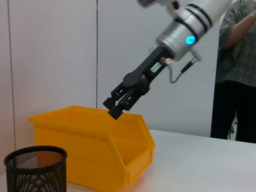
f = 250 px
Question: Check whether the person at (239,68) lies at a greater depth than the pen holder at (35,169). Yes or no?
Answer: Yes

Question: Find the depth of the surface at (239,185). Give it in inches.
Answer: It's roughly 19.9 in from the lens.

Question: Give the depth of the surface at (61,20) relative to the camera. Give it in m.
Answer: Roughly 0.681 m from the viewpoint.

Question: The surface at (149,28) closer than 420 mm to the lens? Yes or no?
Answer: No

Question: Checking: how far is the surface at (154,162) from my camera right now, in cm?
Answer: 59.4 cm from the camera.

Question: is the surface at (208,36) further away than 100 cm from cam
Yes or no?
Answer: No

